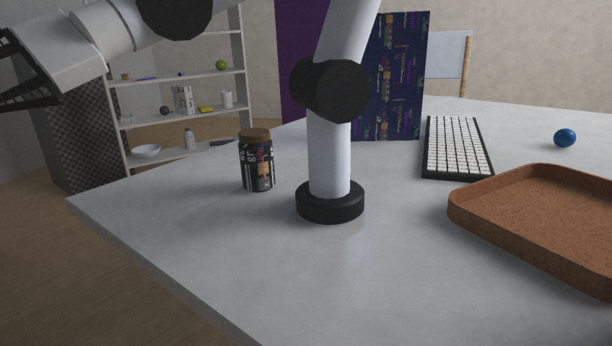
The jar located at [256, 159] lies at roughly 64.8 centimetres from the camera.
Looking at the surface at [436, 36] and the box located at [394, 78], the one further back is the surface at [436, 36].
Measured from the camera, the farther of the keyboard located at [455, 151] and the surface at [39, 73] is the keyboard located at [455, 151].
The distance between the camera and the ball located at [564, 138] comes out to 80.8 centimetres.
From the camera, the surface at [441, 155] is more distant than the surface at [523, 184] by 10.8 centimetres.
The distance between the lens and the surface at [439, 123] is 98.5 centimetres.
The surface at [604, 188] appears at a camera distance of 60.8 centimetres.
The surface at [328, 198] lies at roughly 57.0 centimetres from the camera.
